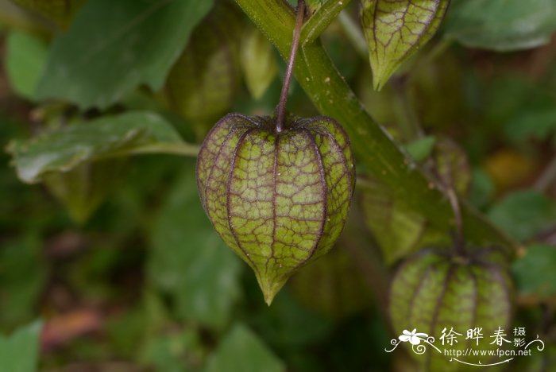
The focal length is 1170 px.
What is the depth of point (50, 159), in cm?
23.8
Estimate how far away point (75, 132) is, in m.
0.248
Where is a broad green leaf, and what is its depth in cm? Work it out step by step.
Position in the image: (90, 143)
Endpoints: (14, 160), (170, 125)
Span in the image = √((170 - 14)² + (160 - 125)²) = 160 px
Real span ≈ 3.3 cm
Distance from the camera = focal length × real span / span in the image = 1170 × 3.3 / 160 = 24.1 cm
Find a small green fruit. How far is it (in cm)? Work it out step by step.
Position in the image: (276, 190)
Endpoints: (267, 117), (272, 300)
Span in the image = √((272 - 267)² + (300 - 117)²) = 183 px
Real span ≈ 3.0 cm
Distance from the camera = focal length × real span / span in the image = 1170 × 3.0 / 183 = 19.2 cm
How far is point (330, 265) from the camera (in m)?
0.330
